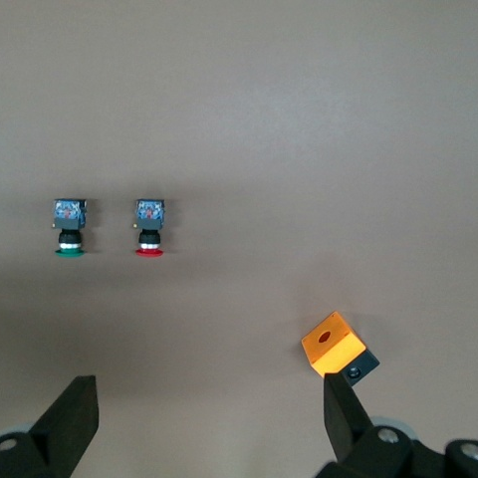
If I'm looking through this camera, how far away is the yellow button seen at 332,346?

52 centimeters from the camera.

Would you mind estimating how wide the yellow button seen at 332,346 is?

Just about 7 centimeters.

